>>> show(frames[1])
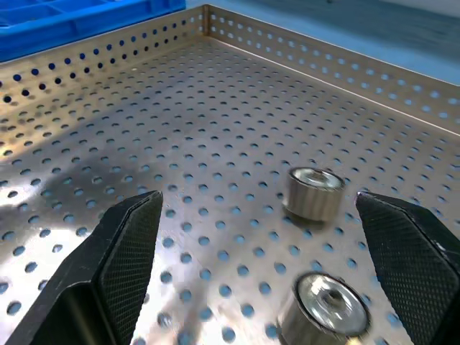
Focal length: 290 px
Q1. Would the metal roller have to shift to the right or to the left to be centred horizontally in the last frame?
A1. left

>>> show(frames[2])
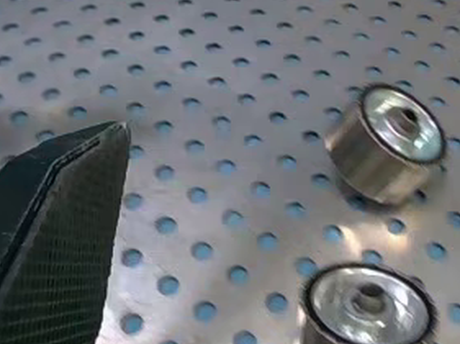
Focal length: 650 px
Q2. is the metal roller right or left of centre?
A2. right

